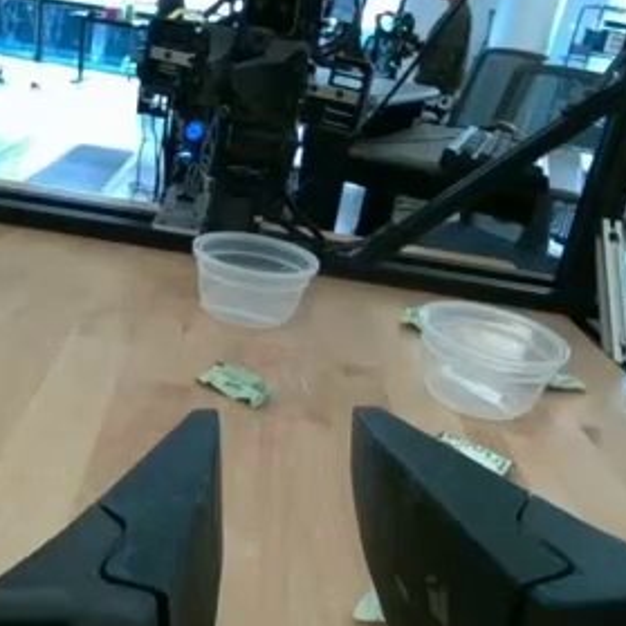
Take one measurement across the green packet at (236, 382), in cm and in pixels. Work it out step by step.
Real size ≈ 4.5 cm
Edge pixels: (212, 370), (268, 398)
Size in pixels = √((268 - 212)² + (398 - 370)²) = 63 px
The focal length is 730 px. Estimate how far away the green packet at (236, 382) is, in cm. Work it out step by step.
Depth = focal length · real size / size in pixels = 730 · 4.5 / 63 = 52.1 cm
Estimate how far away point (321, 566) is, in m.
0.35
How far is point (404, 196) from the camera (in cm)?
121.0
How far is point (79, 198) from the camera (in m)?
0.82
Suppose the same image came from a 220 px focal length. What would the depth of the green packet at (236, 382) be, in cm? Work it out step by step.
Depth = focal length · real size / size in pixels = 220 · 4.5 / 63 = 15.7 cm
